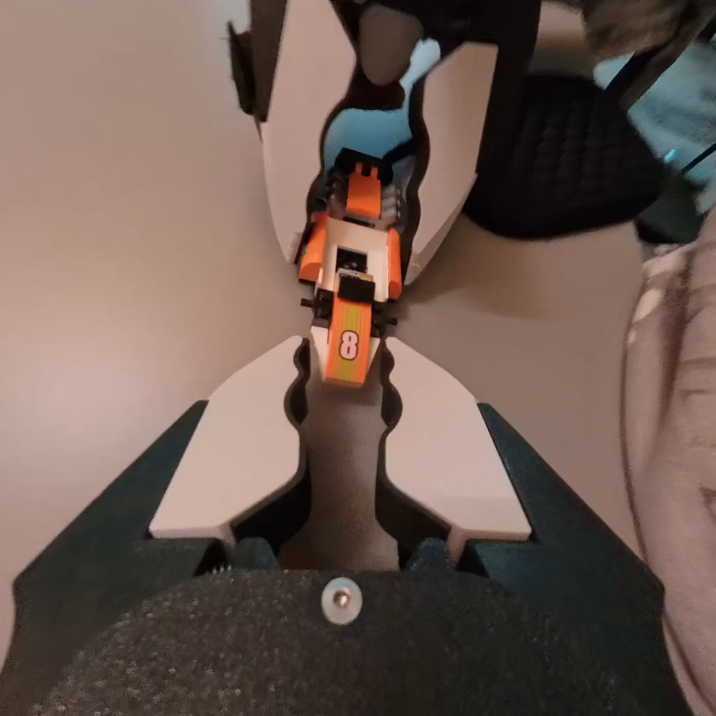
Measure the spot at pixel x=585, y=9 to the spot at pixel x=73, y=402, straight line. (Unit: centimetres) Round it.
55 centimetres.
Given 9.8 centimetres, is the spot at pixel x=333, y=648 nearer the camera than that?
Yep.
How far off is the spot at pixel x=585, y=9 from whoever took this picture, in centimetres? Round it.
36 centimetres.
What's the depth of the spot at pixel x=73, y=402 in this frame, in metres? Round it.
0.13 metres.
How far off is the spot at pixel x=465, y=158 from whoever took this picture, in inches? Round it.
6 inches.
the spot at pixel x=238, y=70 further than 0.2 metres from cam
Nope.
